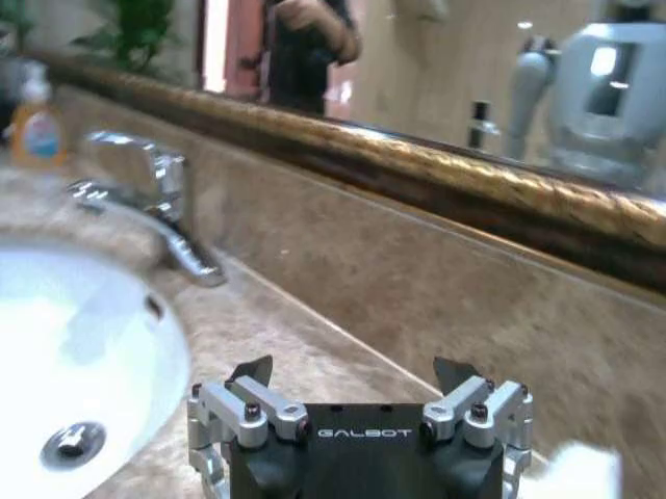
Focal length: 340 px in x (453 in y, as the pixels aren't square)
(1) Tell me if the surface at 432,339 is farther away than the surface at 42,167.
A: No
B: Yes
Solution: A
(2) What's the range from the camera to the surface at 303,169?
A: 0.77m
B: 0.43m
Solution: B
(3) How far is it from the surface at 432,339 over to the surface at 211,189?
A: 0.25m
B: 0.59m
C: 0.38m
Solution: C
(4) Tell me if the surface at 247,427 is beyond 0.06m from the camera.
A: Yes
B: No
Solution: A
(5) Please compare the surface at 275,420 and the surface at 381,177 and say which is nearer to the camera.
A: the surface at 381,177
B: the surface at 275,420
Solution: B
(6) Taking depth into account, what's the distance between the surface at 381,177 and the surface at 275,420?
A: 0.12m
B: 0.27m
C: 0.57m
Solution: B
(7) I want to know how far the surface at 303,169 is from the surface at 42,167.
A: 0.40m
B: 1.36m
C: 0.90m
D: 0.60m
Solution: D
